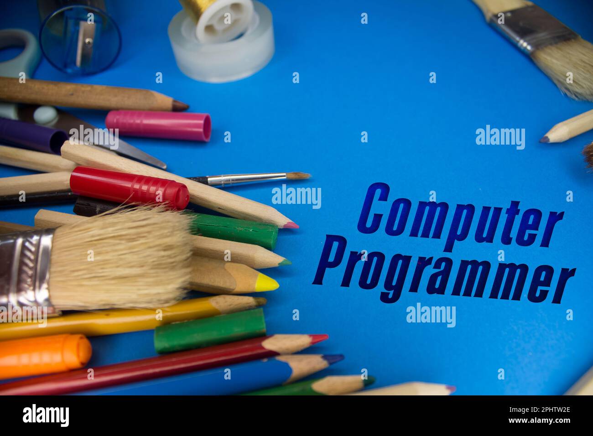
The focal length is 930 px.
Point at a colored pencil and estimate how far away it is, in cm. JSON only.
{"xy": [231, 377], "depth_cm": 28.2}
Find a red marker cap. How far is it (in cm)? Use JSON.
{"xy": [128, 187], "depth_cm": 32.1}
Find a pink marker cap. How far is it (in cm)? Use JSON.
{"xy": [160, 124], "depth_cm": 36.8}
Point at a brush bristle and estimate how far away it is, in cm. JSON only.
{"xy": [121, 260], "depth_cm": 29.3}
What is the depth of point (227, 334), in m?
0.293
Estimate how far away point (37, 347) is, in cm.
29.4
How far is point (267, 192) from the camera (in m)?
0.350
